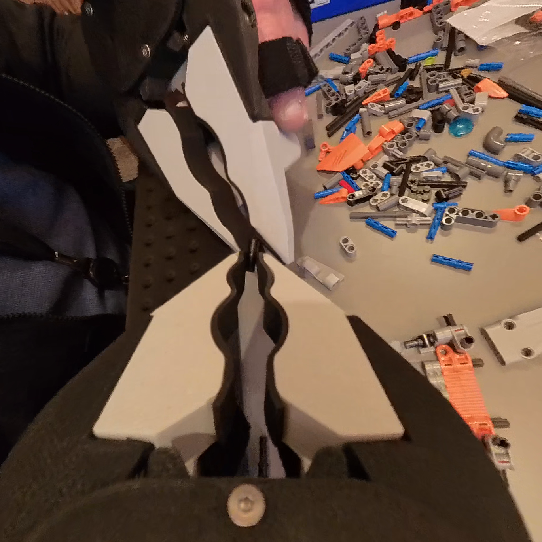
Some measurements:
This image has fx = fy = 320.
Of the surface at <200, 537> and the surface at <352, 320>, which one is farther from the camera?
surface at <352, 320>

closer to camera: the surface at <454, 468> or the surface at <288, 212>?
surface at <454, 468>

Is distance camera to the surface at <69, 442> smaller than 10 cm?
yes

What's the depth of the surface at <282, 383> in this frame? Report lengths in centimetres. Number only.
7.3

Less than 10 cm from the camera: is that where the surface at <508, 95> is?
no

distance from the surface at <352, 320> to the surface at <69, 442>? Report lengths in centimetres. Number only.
7.5

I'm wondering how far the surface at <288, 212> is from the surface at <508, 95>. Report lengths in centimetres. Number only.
22.7

